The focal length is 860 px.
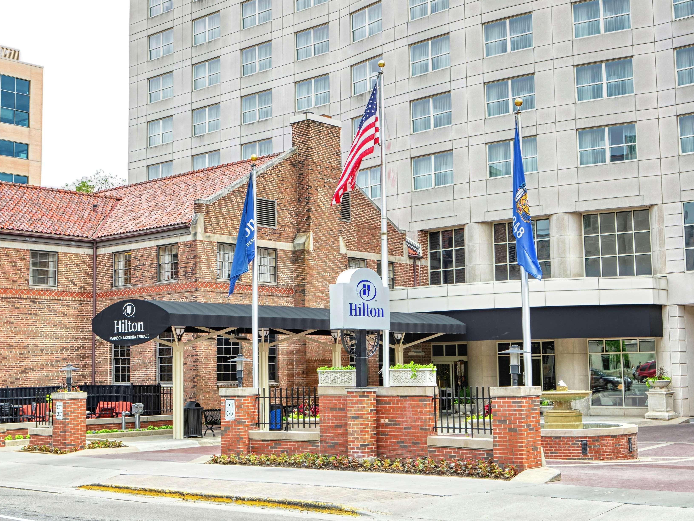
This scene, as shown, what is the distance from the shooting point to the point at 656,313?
34.1 metres

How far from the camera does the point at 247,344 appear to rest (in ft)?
101

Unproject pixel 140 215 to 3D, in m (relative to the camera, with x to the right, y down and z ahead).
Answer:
(-8.20, -1.77, 33.99)

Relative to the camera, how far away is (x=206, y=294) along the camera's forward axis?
99.0 ft

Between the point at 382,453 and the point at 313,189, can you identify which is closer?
the point at 382,453

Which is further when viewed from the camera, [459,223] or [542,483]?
[459,223]

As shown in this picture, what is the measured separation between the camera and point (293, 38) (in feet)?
165

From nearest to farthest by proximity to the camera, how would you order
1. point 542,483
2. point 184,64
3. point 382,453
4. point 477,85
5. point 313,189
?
1. point 542,483
2. point 382,453
3. point 313,189
4. point 477,85
5. point 184,64

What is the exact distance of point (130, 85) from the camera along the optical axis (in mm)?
58449

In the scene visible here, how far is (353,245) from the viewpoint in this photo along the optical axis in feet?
118

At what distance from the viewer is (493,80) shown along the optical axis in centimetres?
3973

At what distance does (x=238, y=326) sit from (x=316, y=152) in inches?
432

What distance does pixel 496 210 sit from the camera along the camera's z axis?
39.2m

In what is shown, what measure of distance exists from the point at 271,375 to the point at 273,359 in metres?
0.65

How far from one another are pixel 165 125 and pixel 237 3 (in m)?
9.49

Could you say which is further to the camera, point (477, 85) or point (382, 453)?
point (477, 85)

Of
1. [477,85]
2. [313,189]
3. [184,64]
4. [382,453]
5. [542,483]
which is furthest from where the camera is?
[184,64]

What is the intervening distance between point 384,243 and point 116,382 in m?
18.1

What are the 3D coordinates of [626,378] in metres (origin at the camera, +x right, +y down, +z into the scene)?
(11.36, 4.80, 34.73)

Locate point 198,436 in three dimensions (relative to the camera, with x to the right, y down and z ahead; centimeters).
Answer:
(-456, 540, 2637)

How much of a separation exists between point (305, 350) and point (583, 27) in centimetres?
1864

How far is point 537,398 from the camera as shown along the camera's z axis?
15.8 metres

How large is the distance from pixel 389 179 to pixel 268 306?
17640 millimetres
